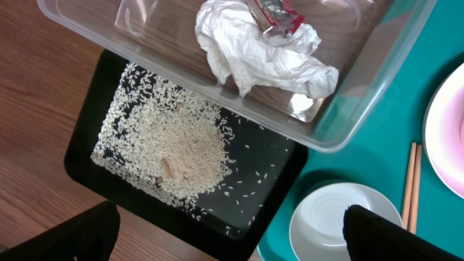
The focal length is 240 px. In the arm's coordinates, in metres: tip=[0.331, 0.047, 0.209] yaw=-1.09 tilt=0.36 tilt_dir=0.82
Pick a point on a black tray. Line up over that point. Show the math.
Black tray: at (230, 246)
Going straight down, the gripper lands at: (252, 137)
Error right in the image ≈ -0.026 m
Error up in the image ≈ -0.152 m
Image right, in the arm's axes = (cos(yaw), sin(yaw)) = (cos(-1.09), sin(-1.09)) = (0.462, -0.887)
Image up, in the arm's axes = (-sin(yaw), cos(yaw)) = (0.887, 0.462)
Move = error right × image right + error up × image up = -0.026 × (0.462, -0.887) + (-0.152) × (0.887, 0.462) = (-0.147, -0.047) m
Target = tip + move = (0.331, 0.047) + (-0.147, -0.047) = (0.184, 0.000) m
Length of the move = √((-0.147)² + (-0.047)²) = 0.154 m
Lined up already (within 0.02 m)? 0.154 ≥ 0.02, so no
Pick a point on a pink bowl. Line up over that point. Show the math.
Pink bowl: at (444, 124)
Going straight down, the gripper lands at: (252, 137)
Error right in the image ≈ 0.215 m
Error up in the image ≈ 0.023 m
Image right, in the arm's axes = (cos(yaw), sin(yaw)) = (cos(-1.09), sin(-1.09)) = (0.462, -0.887)
Image up, in the arm's axes = (-sin(yaw), cos(yaw)) = (0.887, 0.462)
Move = error right × image right + error up × image up = 0.215 × (0.462, -0.887) + 0.023 × (0.887, 0.462) = (0.120, -0.180) m
Target = tip + move = (0.331, 0.047) + (0.120, -0.180) = (0.451, -0.133) m
Length of the move = √(0.120² + (-0.180)²) = 0.216 m
Lined up already (within 0.02 m)? 0.216 ≥ 0.02, so no
